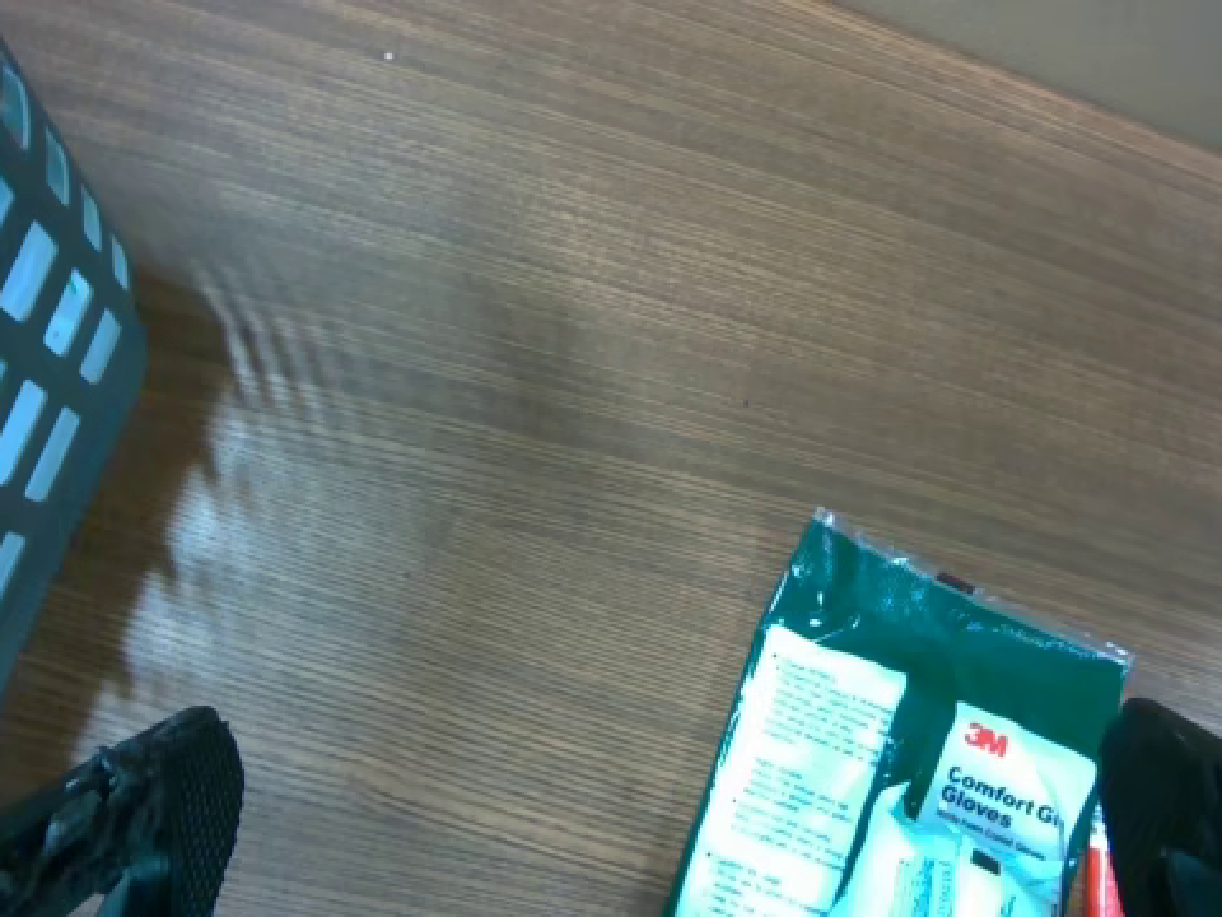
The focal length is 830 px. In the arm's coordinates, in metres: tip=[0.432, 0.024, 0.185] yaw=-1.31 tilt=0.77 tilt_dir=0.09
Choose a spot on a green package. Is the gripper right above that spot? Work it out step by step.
Green package: at (920, 709)
Spot straight below the gripper: (571, 728)
Gap right in the picture ≈ 0.121 m
Gap up in the picture ≈ 0.007 m
Picture right, in the arm's axes = (cos(yaw), sin(yaw)) = (cos(-1.31), sin(-1.31)) = (0.258, -0.966)
Picture up, in the arm's axes = (-sin(yaw), cos(yaw)) = (0.966, 0.258)
Move = gap right × picture right + gap up × picture up = 0.121 × (0.258, -0.966) + 0.007 × (0.966, 0.258) = (0.038, -0.115) m
Goal = tip + move = (0.432, 0.024) + (0.038, -0.115) = (0.470, -0.091) m
Distance to move = √(0.038² + (-0.115)²) = 0.121 m
Lined up (within 0.02 m)? 0.121 ≥ 0.02, so no
